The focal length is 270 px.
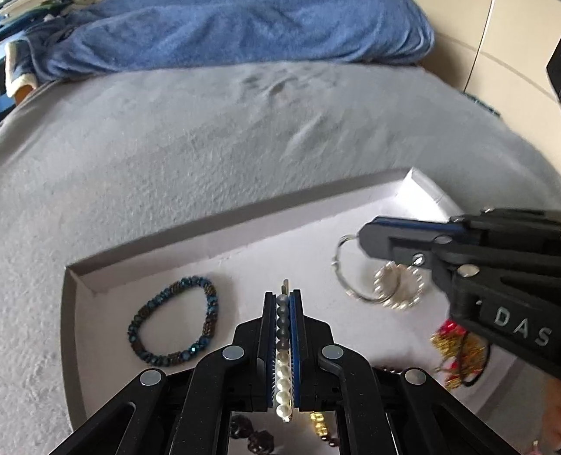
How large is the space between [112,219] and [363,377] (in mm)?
235

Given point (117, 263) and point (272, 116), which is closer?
point (117, 263)

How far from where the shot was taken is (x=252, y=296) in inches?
6.74

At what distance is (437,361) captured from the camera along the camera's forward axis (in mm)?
143

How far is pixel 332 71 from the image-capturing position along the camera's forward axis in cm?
57.1

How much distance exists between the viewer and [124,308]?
15.4cm

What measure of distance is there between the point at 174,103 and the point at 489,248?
1.446 feet

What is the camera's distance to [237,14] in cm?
56.1

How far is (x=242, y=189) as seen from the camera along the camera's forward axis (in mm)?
247

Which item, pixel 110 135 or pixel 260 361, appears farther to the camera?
pixel 110 135

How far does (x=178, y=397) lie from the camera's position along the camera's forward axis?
0.062m

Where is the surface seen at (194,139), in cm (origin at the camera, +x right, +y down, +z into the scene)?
(-10.4, -10.7, 30.1)

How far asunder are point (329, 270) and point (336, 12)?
0.819 meters

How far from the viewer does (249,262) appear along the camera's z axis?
0.616ft

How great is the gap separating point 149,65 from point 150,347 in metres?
0.717

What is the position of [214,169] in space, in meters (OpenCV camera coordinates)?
(-0.067, -0.060, 0.265)

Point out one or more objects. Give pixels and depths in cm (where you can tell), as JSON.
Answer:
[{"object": "blue blanket", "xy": [240, 21], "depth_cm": 57.2}, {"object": "grey tray", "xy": [240, 218], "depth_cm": 17.9}, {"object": "thin silver bangle", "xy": [349, 269]}, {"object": "blue bead bracelet", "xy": [175, 321]}, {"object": "small pearl bracelet", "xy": [399, 287]}, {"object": "grey bedspread", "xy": [153, 143], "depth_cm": 29.2}]
